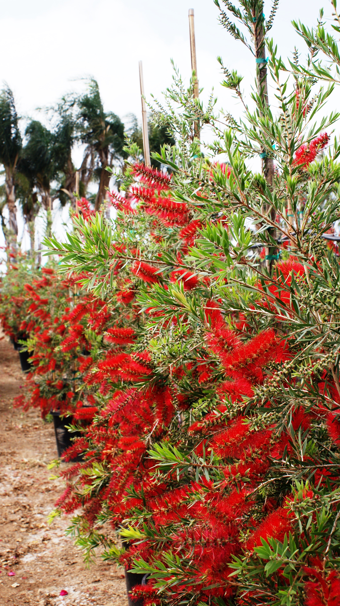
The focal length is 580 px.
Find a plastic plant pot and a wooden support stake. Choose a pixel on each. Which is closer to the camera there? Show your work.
Plastic plant pot: at (64, 434), depth ≈ 444.6 cm
Wooden support stake: at (144, 119), depth ≈ 340.0 cm
Compare the depths: 340.0 < 444.6
Answer: wooden support stake
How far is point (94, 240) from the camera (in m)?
1.885
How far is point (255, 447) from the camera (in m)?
1.898
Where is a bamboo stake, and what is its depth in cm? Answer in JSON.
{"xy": [193, 64], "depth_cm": 295.8}
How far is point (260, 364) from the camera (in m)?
1.891
